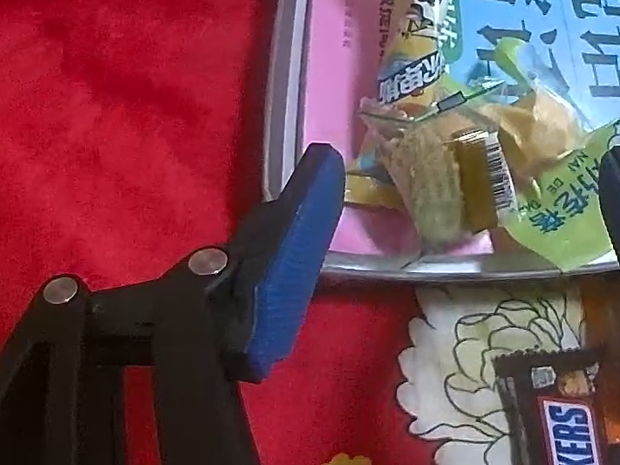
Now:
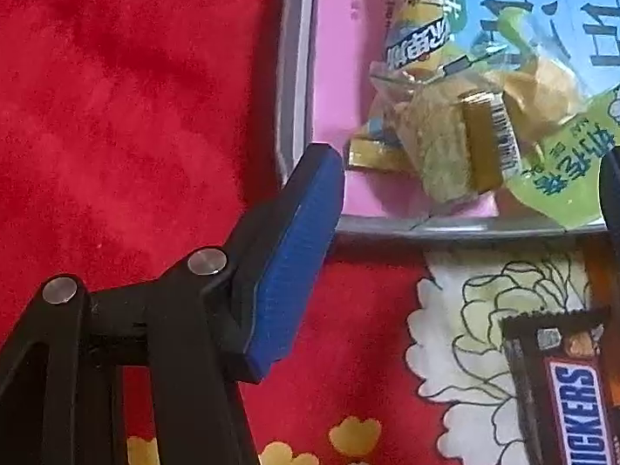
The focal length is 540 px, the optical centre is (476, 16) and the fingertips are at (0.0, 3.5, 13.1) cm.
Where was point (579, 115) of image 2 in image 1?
[577, 151]
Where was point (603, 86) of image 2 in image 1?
[603, 120]
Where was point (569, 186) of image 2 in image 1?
[567, 224]
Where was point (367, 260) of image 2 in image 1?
[356, 299]
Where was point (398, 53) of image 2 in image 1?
[390, 87]
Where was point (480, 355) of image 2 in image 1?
[473, 393]
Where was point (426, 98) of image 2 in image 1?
[419, 136]
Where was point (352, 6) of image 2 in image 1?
[345, 34]
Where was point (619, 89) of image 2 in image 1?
[619, 124]
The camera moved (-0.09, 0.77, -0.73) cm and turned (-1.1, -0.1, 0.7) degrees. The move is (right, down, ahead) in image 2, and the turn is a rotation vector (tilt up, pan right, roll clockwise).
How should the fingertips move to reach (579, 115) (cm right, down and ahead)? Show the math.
In image 1: (577, 151)
Lens distortion: too large to triangulate
Depth by eye ≈ 20.3 cm
Right of the camera ≈ 4.0 cm
Down from the camera ≈ 3.8 cm
Offset = (right, down, depth) - fingertips = (4.0, 3.8, 20.3) - (0.0, 3.5, 13.1) = (4.0, 0.3, 7.2) cm
Is that point where the fingertips would close? no
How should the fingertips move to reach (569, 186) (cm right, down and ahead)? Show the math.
In image 1: (567, 224)
Lens distortion: too large to triangulate
Depth by eye ≈ 19.1 cm
Right of the camera ≈ 3.5 cm
Down from the camera ≈ 6.3 cm
Offset = (right, down, depth) - fingertips = (3.5, 6.3, 19.1) - (0.0, 3.5, 13.1) = (3.5, 2.8, 6.0) cm
Is that point where the fingertips would close? no
